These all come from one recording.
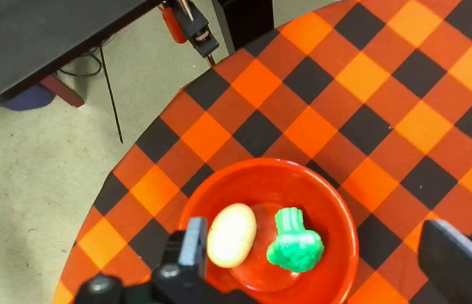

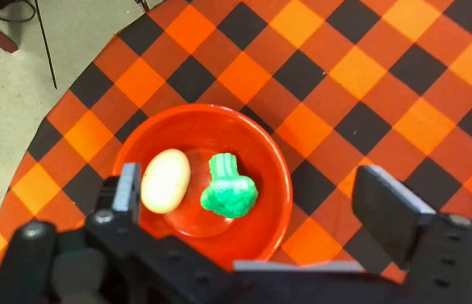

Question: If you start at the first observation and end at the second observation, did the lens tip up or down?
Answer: down

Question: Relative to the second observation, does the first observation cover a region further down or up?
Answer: up

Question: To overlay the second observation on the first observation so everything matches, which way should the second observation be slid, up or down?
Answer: down

